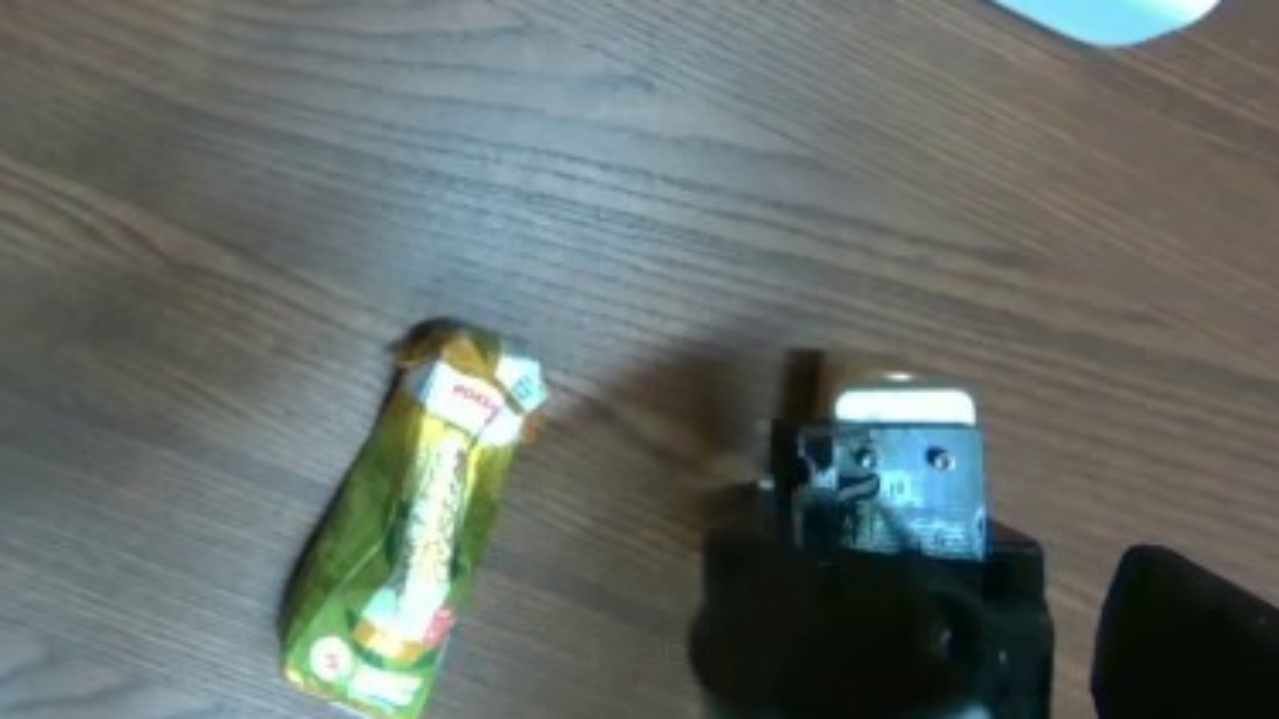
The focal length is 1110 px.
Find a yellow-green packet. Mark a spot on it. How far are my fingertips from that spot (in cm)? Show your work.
Where the fingertips would meet: pixel (488, 610), depth ≈ 9.5 cm
Yellow-green packet: pixel (397, 553), depth ≈ 37.8 cm
Forward = object depth - fingertip depth = 37.8 - 9.5 = 28.3 cm
Right of the fingertips ≈ -3.4 cm
Down from the fingertips ≈ 8.1 cm
Total distance = √(forward² + right² + down²) = √(28.3² + (-3.4)² + 8.1²) = 29.6 cm
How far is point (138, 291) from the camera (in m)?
0.403
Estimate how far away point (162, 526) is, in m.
0.407
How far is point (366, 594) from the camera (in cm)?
37.9
